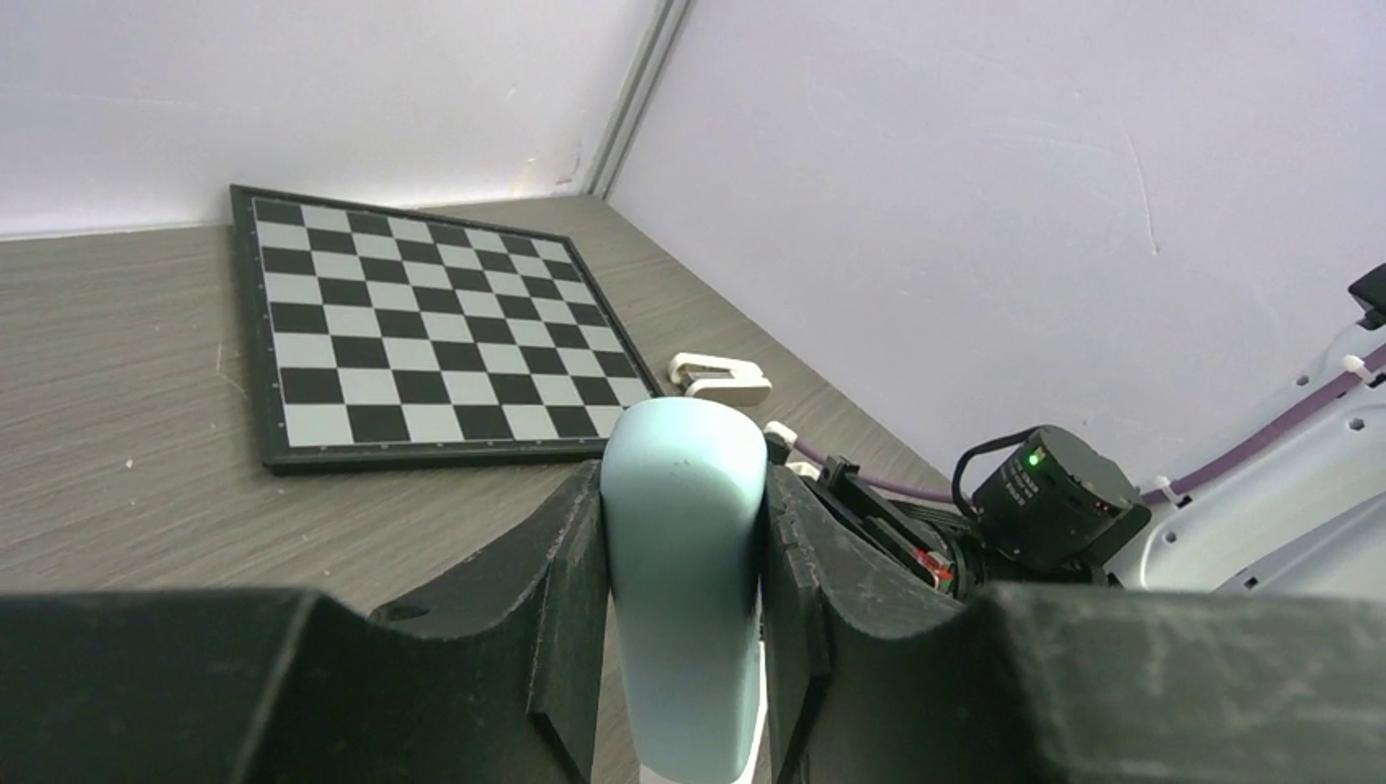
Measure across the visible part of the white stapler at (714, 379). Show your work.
Actual size ≈ 10.7 cm
Opposite edges: (669, 372), (771, 389)
Size in the image = √((771 - 669)² + (389 - 372)²) = 103 px
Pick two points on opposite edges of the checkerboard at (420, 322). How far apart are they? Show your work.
Actual size ≈ 31.1 cm
Opposite edges: (247, 329), (612, 315)
Size in the image = √((612 - 247)² + (329 - 315)²) = 365 px
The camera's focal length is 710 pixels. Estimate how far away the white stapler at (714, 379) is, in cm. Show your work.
Distance from the camera = focal length × actual size / size in the image = 710 × 10.7 / 103 = 73.8 cm
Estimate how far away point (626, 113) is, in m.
0.907
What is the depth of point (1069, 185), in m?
0.679
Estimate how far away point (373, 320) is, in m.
0.532
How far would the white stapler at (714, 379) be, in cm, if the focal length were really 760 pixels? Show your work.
Distance from the camera = focal length × actual size / size in the image = 760 × 10.7 / 103 = 79.0 cm
